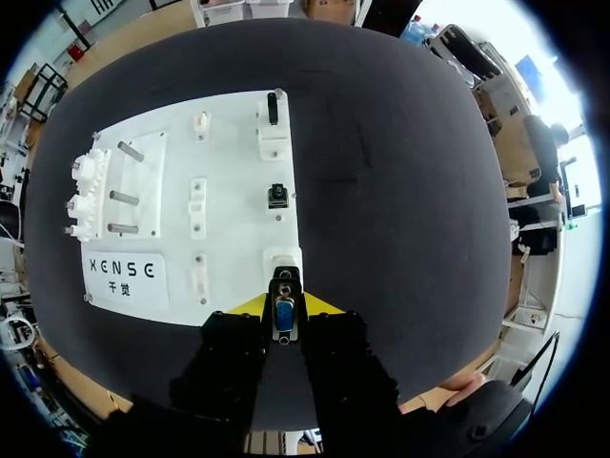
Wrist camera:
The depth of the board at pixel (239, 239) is 0.180 meters.
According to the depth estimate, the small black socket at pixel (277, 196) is 0.162 meters from the camera.
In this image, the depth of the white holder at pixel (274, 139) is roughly 0.171 meters.
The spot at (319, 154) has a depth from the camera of 0.203 meters.
